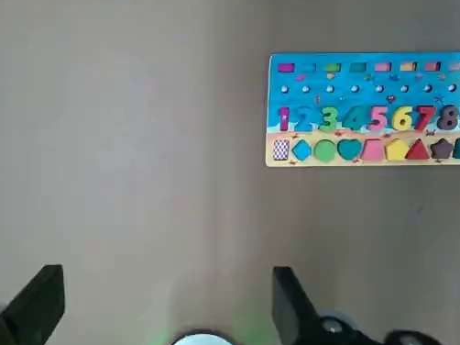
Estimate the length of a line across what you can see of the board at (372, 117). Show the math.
Physical span ≈ 17.6 cm
Opposite edges: (372, 53), (373, 164)
Apparent span = √((373 − 372)² + (164 − 53)²) = 111 px
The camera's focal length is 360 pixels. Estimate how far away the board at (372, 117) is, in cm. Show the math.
Distance from the camera = focal length × physical span ÷ apparent span = 360 × 17.6 ÷ 111 = 57.1 cm
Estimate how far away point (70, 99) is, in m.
0.55
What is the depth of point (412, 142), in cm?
56.8
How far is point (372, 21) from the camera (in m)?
0.52
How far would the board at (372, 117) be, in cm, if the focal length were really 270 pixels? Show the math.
Distance from the camera = focal length × physical span ÷ apparent span = 270 × 17.6 ÷ 111 = 42.8 cm
